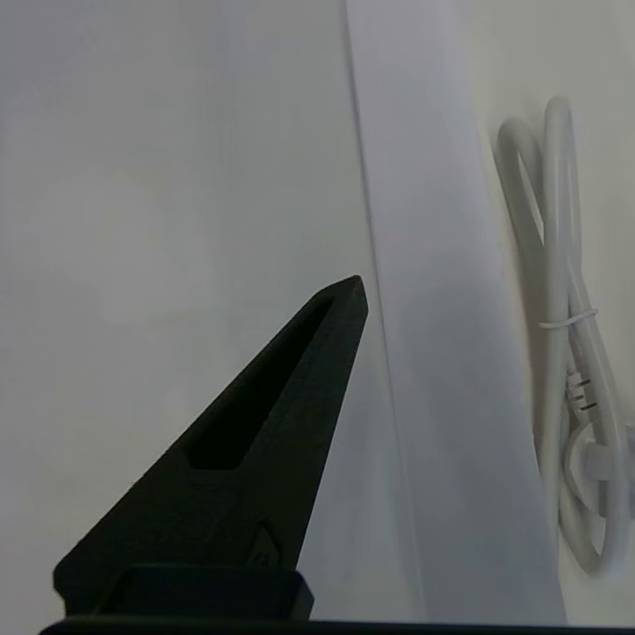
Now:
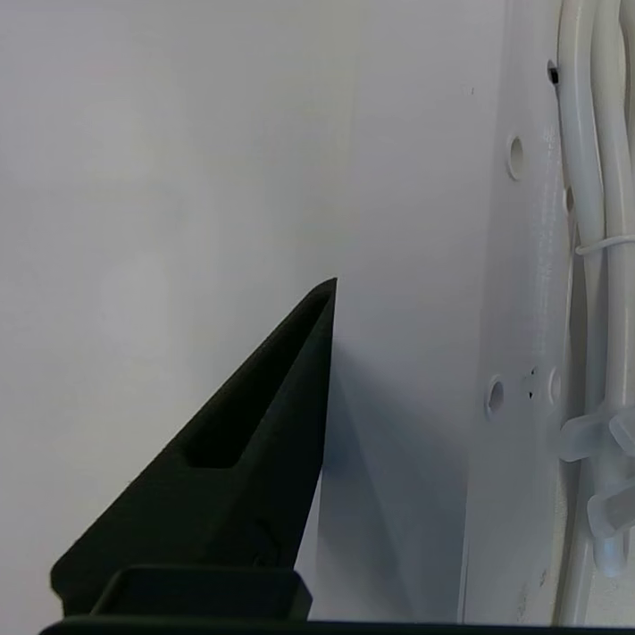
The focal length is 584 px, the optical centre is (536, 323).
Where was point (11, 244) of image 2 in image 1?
[126, 369]
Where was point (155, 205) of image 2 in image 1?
[230, 331]
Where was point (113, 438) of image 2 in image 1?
hidden
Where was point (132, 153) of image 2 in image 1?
[212, 294]
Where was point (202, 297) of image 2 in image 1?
hidden
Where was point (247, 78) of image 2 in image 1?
[294, 232]
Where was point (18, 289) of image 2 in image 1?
[130, 402]
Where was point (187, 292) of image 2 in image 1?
hidden
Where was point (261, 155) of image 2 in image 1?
[306, 287]
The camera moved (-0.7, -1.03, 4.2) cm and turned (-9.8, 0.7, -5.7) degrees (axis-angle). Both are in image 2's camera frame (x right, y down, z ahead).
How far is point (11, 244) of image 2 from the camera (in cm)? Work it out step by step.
In image 1: (126, 369)
Lens distortion: too large to triangulate
Depth ≈ 13.0 cm
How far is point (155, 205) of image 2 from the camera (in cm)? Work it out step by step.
In image 1: (230, 331)
Lens distortion: small
With the camera's turn undone = (230, 331) rotated by (9.8, -0.7, 5.7) degrees = (221, 198)
Disparity in x = 221 − 155 = 66 px
Pixels from centre = 221 − 536 = -315 px
Depth = (focal length × move right − pixels from centre × move ahead) ÷ disparity = (584 × (-0.7) − (-315) × 4.2) ÷ 66 = (-408.8 − (-1323)) ÷ 66 = 914.2 ÷ 66 = 13.9 cm
